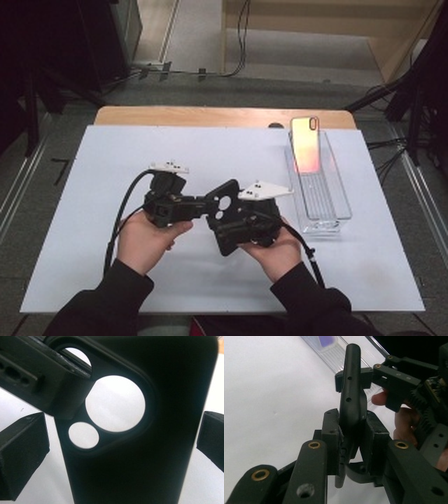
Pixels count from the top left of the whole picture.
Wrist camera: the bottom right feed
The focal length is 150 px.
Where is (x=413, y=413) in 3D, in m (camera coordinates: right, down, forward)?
(0.092, -0.008, 0.181)

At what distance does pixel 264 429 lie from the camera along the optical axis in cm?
22.1

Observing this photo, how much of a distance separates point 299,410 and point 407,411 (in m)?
0.169

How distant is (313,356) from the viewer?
1.108 feet

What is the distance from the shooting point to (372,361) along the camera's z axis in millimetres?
434

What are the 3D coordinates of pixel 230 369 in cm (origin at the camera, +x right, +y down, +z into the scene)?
(-17.0, -8.2, 24.0)

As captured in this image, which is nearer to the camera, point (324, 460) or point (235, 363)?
point (324, 460)

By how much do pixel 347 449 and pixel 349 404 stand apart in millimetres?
28

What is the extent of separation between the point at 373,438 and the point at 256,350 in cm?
29.5

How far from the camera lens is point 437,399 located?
12.7cm

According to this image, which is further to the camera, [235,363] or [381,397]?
[235,363]

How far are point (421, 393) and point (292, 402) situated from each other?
0.196 meters

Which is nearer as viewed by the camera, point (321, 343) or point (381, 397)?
point (381, 397)

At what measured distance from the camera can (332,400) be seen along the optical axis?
30.6 cm

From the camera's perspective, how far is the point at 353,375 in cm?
10.4

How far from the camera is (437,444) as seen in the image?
0.107m

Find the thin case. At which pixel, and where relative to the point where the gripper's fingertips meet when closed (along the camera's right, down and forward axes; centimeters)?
(352,388), offset (0.3, -2.2, -1.5)

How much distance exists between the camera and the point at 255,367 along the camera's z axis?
0.261 metres
